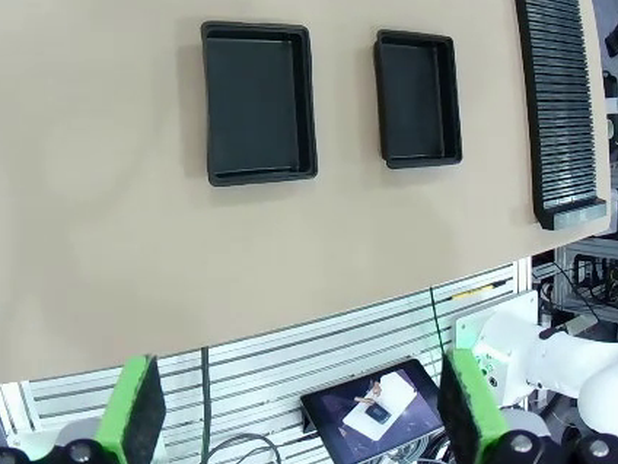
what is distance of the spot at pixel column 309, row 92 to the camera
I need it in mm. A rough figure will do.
634 millimetres.
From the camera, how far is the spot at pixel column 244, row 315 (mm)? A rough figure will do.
653 millimetres.
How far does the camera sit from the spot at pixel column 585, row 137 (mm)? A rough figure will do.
901 millimetres.
